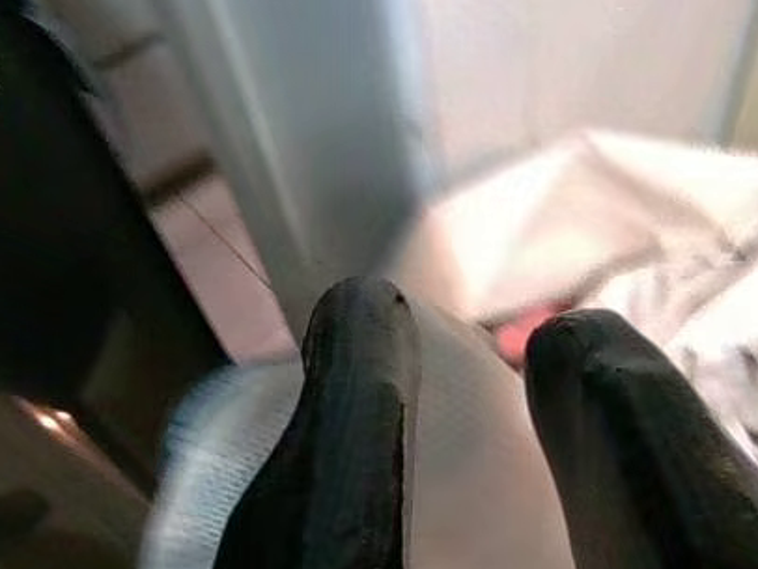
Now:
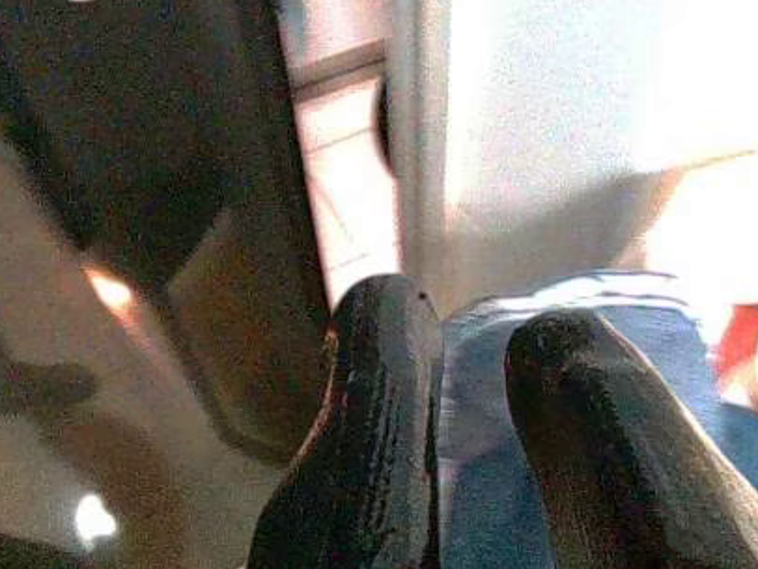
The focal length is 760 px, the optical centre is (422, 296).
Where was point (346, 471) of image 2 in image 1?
on the gripper
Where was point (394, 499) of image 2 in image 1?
on the gripper
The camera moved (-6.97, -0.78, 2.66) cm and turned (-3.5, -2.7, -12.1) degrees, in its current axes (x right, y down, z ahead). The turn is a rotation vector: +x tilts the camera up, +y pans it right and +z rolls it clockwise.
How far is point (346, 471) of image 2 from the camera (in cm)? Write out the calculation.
In image 1: it moves with the camera, so can't triangulate
Depth ~ 6.5 cm
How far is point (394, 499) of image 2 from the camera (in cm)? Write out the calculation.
In image 1: it moves with the camera, so can't triangulate
Depth ~ 6.2 cm
